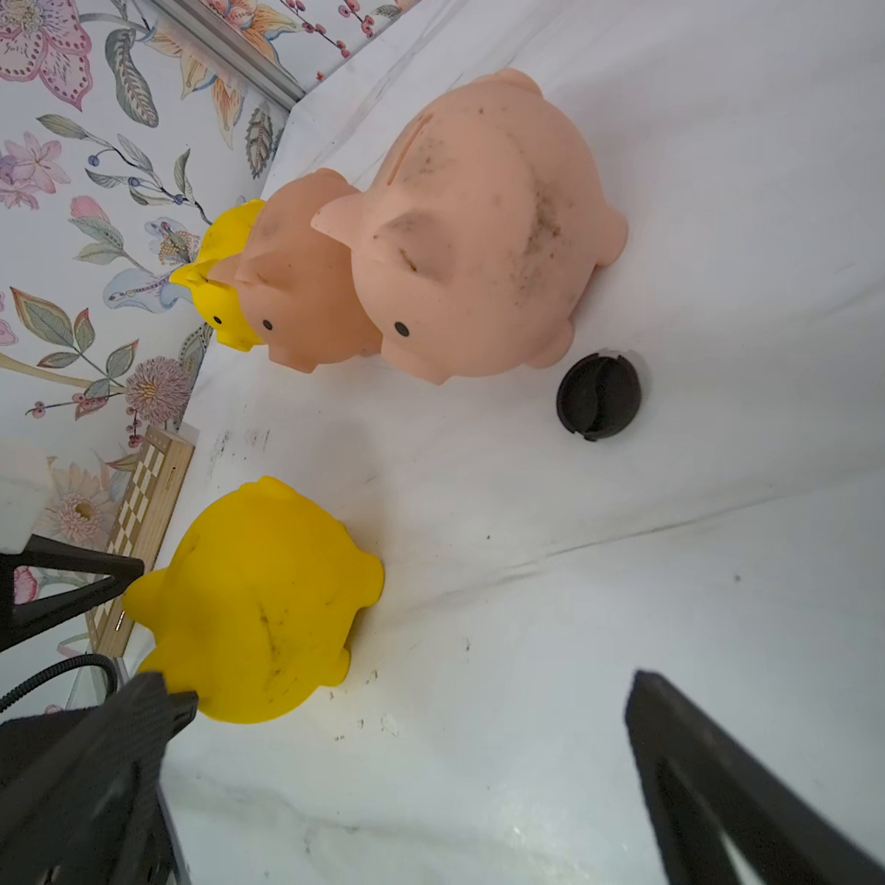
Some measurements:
### Give me the width of the black round plug, please. Answer in centimetres. Digits only.
3.5

